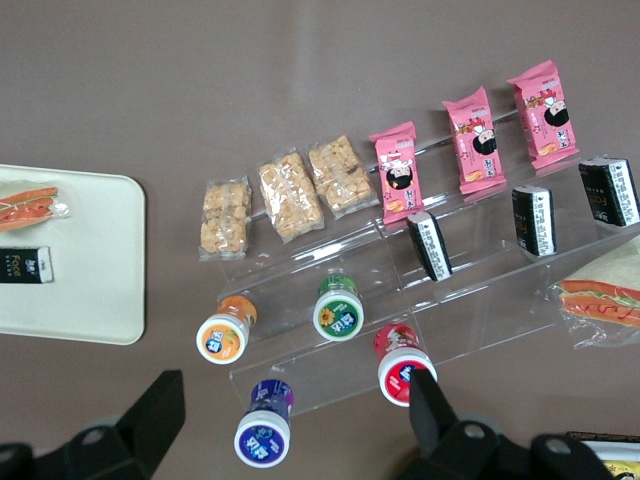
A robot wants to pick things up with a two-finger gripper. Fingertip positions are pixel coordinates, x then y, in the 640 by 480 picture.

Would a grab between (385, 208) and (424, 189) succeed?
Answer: No

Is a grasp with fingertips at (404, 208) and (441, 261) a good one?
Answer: No

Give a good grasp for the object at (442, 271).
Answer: [[407, 252], [447, 237]]

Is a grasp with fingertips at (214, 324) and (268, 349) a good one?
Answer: No

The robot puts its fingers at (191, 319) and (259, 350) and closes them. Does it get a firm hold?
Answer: Yes

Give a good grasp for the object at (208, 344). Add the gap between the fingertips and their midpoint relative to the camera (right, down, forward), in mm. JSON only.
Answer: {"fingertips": [[200, 313], [255, 347]], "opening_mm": 76, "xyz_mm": [-115, 107, 458]}

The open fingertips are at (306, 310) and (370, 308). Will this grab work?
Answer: Yes

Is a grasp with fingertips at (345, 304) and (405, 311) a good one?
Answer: No

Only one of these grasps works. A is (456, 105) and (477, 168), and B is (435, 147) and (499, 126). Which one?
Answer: B

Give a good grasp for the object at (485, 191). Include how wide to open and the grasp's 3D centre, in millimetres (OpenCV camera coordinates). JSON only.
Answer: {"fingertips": [[440, 164], [500, 137]], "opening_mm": 86, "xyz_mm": [195, -120, 513]}

